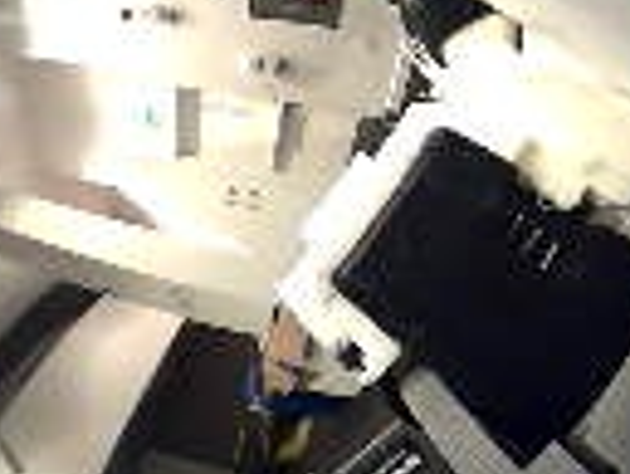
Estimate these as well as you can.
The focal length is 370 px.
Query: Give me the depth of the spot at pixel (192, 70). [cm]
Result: 269.8cm
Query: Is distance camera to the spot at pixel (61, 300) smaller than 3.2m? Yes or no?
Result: no
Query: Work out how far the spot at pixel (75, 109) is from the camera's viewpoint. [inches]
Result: 123.3in
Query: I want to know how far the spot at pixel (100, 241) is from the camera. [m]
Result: 2.808m
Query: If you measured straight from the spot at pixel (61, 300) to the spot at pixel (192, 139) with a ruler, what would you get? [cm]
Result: 320.8cm
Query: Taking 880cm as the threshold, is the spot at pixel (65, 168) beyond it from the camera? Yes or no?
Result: no
